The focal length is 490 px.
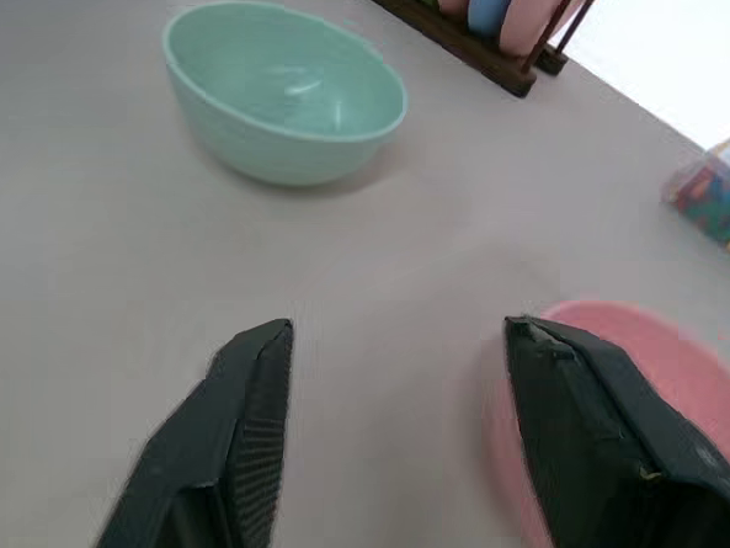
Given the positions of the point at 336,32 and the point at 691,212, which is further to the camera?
the point at 691,212

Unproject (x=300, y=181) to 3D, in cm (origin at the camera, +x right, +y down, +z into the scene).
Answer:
(-3.4, -4.9, 26.0)

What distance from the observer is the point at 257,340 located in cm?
8.3

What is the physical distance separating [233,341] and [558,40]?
0.597 meters

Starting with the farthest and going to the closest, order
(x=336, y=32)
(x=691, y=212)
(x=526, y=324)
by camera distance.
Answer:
1. (x=691, y=212)
2. (x=336, y=32)
3. (x=526, y=324)

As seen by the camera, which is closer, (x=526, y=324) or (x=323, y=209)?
(x=526, y=324)

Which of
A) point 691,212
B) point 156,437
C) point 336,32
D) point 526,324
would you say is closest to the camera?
point 156,437

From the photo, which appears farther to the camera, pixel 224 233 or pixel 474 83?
pixel 474 83

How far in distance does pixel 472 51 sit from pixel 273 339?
47.0 centimetres

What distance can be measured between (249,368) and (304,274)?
169 mm

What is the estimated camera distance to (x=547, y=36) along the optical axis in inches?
17.74

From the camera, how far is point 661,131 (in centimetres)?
54.7

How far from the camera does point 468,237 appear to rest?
0.305 m

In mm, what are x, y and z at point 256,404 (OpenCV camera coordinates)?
(-16, 19, 69)

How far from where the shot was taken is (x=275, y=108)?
30.9 centimetres

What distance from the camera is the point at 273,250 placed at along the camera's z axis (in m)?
0.245

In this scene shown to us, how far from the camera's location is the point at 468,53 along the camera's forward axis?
0.478 m

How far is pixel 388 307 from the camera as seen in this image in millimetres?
246

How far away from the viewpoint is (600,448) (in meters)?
0.062

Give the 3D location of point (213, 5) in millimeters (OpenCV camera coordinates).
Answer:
(-83, -147, 264)

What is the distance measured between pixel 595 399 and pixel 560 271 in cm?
26.6

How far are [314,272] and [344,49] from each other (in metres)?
0.160

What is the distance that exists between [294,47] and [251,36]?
0.097 feet
